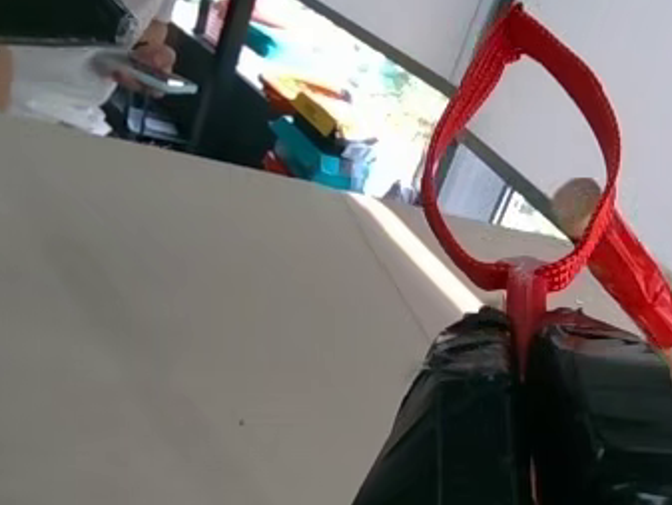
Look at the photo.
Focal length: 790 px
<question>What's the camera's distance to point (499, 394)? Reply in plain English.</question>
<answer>The picture puts point (499, 394) at a depth of 7.0cm.</answer>
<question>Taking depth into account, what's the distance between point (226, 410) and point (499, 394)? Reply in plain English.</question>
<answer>Taking depth into account, point (226, 410) and point (499, 394) are 29.1cm apart.</answer>
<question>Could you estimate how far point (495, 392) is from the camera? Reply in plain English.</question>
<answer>In camera coordinates, point (495, 392) has a depth of 7.0cm.</answer>
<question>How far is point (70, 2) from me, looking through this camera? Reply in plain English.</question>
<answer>Point (70, 2) lies at roughly 16.0cm from the camera.</answer>
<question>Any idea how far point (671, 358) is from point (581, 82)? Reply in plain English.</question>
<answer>The distance from point (671, 358) to point (581, 82) is 7.3cm.</answer>
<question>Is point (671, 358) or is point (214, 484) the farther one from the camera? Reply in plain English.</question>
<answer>Comparing how far point (671, 358) and point (214, 484) are from the camera, the farther is point (214, 484).</answer>
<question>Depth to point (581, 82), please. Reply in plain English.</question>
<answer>The distance between the camera and point (581, 82) comes out to 10.5cm.</answer>
